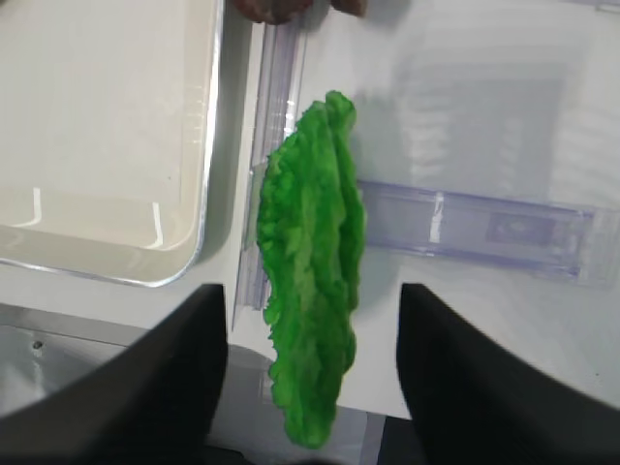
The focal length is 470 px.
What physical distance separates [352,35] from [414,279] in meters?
0.126

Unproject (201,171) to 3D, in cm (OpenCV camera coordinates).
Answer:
(-5.7, -2.3, 24.2)

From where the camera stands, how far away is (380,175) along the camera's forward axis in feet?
0.779

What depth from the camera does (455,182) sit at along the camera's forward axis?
0.770 ft

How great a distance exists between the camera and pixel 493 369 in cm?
7.8

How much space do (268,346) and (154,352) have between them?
7.40 inches

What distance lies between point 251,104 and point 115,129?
0.071m

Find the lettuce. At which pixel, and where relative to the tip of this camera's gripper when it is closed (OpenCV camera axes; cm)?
[313, 281], offset (0.1, -0.3, 4.1)

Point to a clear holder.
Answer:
[484,224]

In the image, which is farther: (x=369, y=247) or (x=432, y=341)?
(x=369, y=247)

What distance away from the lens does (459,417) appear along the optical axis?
7.9cm

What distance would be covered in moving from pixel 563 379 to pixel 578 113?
0.139 metres

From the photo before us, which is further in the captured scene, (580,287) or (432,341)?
(580,287)

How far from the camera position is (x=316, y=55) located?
0.749 ft

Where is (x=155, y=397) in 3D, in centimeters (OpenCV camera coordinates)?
(-2.4, 2.7, 7.2)

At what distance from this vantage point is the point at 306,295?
16.4 centimetres

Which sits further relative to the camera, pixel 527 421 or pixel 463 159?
pixel 463 159

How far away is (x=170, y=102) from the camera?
23.7cm

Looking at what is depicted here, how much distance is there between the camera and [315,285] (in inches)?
6.42
